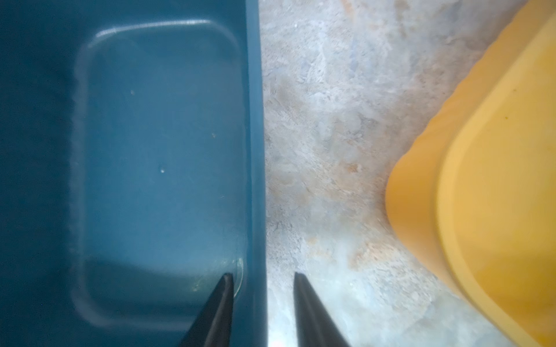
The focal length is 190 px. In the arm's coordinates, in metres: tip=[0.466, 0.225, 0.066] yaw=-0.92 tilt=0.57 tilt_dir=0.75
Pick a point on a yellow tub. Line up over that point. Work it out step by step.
Yellow tub: at (472, 188)
Spot straight below the gripper: (261, 284)
Error right in the image ≈ 0.143 m
Error up in the image ≈ 0.044 m
Image right, in the arm's axes = (cos(yaw), sin(yaw)) = (cos(-0.92), sin(-0.92)) = (0.606, -0.796)
Image up, in the arm's axes = (-sin(yaw), cos(yaw)) = (0.796, 0.606)
Move = error right * image right + error up * image up = 0.143 * (0.606, -0.796) + 0.044 * (0.796, 0.606) = (0.122, -0.087) m
Goal = tip + move = (0.466, 0.225) + (0.122, -0.087) = (0.588, 0.138) m
Length of the move = sqrt(0.122^2 + (-0.087)^2) = 0.150 m
Already lined up (within 0.02 m)? 0.150 >= 0.02, so no
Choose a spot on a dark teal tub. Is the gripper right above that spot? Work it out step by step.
Dark teal tub: at (132, 152)
Spot straight below the gripper: (261, 284)
Error right in the image ≈ -0.103 m
Error up in the image ≈ 0.071 m
Image right, in the arm's axes = (cos(yaw), sin(yaw)) = (cos(-0.92), sin(-0.92)) = (0.606, -0.796)
Image up, in the arm's axes = (-sin(yaw), cos(yaw)) = (0.796, 0.606)
Move = error right * image right + error up * image up = -0.103 * (0.606, -0.796) + 0.071 * (0.796, 0.606) = (-0.006, 0.125) m
Goal = tip + move = (0.466, 0.225) + (-0.006, 0.125) = (0.460, 0.350) m
Length of the move = sqrt((-0.006)^2 + 0.125^2) = 0.125 m
Lined up (within 0.02 m)? 0.125 >= 0.02, so no
